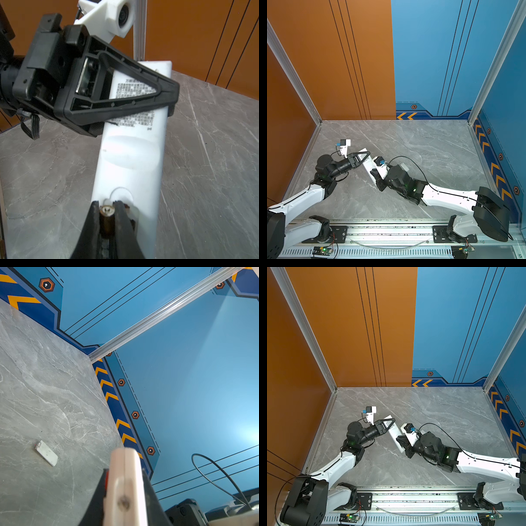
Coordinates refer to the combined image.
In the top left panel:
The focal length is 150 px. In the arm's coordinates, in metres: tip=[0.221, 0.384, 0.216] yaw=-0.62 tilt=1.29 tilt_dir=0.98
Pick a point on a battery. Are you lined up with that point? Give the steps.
Battery: at (107, 220)
Going straight down, the gripper lands at: (108, 208)
Gap right in the picture ≈ 0.002 m
Gap up in the picture ≈ -0.010 m
Picture right, in the arm's axes = (cos(yaw), sin(yaw)) = (cos(-0.62), sin(-0.62)) = (0.814, -0.581)
Picture up, in the arm's axes = (-sin(yaw), cos(yaw)) = (0.581, 0.814)
Move = gap right × picture right + gap up × picture up = 0.002 × (0.814, -0.581) + (-0.010) × (0.581, 0.814) = (-0.004, -0.009) m
Goal = tip + move = (0.221, 0.384) + (-0.004, -0.009) = (0.217, 0.375) m
Length of the move = √((-0.004)² + (-0.009)²) = 0.010 m
Lined up (within 0.02 m)? 0.010 < 0.02, so yes
